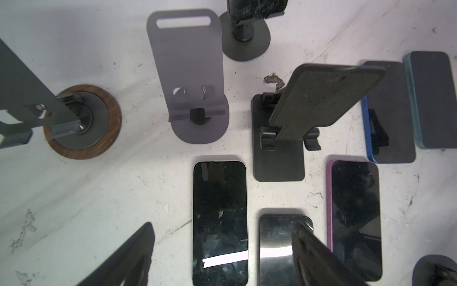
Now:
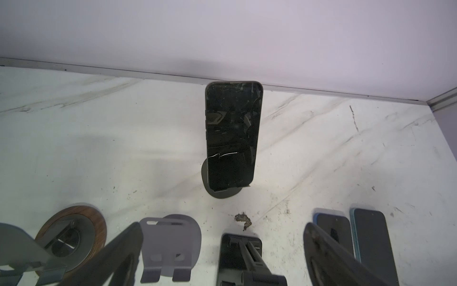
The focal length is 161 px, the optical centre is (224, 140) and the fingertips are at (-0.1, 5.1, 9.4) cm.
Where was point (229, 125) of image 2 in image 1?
out of view
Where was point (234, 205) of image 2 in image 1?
[261, 66]
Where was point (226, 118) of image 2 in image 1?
out of view
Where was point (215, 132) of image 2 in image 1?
out of view
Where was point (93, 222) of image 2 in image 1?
[101, 97]
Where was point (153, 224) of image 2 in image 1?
[163, 27]
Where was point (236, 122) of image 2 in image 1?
out of view
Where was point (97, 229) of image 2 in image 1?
[108, 104]
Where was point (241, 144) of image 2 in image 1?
out of view
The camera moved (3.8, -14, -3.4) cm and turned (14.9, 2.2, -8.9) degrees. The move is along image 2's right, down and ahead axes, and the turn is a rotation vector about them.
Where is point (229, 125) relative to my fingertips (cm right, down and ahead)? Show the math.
Match in image 1: out of view, so can't triangulate
Depth ≈ 20.6 cm
Right of the camera = (x − centre x) × depth / focal length = (229 − 224) × 20.6 / 161 = 0.6 cm
Down from the camera = (y − centre y) × depth / focal length = (125 − 140) × 20.6 / 161 = -1.9 cm
Offset = (right, down, depth) − fingertips = (0.6, -1.9, 20.6) − (-0.1, 5.1, 9.4) = (0.7, -7.0, 11.2) cm
Would the fingertips close on that exact spot? no
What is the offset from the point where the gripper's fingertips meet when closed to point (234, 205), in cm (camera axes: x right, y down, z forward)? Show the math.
Match in image 1: (261, 66)
Lens distortion: small, but non-square pixels can throw off triangulation
Depth ≈ 29.8 cm
Right of the camera ≈ 1.9 cm
Down from the camera ≈ 11.1 cm
Offset = (right, down, depth) − fingertips = (1.9, 11.1, 29.8) − (-0.1, 5.1, 9.4) = (2.0, 6.0, 20.4) cm
Would the fingertips close on that exact spot? no
